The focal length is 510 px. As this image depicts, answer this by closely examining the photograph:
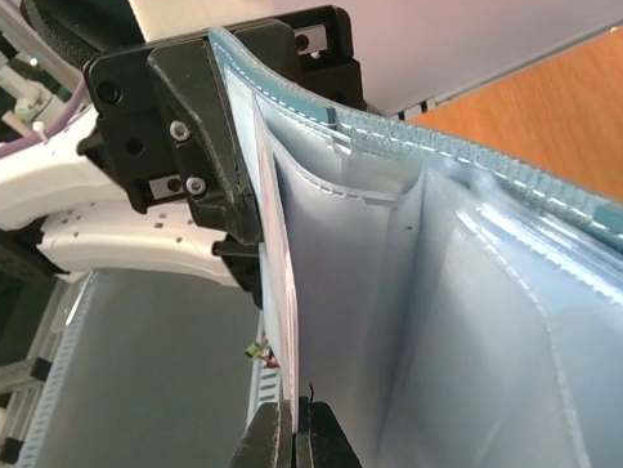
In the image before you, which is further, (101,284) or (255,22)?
(101,284)

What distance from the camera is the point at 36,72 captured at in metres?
1.230

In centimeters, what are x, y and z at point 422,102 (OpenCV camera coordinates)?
(14.2, -16.8, 65.7)

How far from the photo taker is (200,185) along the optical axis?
0.179 m

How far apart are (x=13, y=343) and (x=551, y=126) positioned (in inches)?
111.18

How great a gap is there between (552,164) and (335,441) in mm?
453

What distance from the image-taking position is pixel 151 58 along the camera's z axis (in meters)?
0.161

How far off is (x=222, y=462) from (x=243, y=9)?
1.350 ft

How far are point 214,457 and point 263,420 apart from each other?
43.8cm

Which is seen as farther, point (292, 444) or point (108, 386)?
point (108, 386)

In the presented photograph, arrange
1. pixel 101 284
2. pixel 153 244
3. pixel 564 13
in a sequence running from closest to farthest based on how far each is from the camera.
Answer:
pixel 153 244 → pixel 564 13 → pixel 101 284

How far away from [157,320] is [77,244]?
0.224 meters

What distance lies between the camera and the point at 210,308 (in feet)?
1.959

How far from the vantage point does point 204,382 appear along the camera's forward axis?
0.535m

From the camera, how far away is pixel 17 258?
0.443m

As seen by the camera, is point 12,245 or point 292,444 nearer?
point 292,444

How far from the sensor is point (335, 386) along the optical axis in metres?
0.121

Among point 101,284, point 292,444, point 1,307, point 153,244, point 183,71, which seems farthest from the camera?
point 1,307

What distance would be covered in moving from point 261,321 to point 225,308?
2.52 inches

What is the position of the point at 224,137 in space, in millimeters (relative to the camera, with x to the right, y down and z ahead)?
(-23, -26, 137)

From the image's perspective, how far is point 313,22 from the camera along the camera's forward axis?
0.621 ft

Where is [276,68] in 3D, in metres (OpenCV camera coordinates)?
(-0.011, -0.050, 0.156)

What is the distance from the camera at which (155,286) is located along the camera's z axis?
0.684 metres
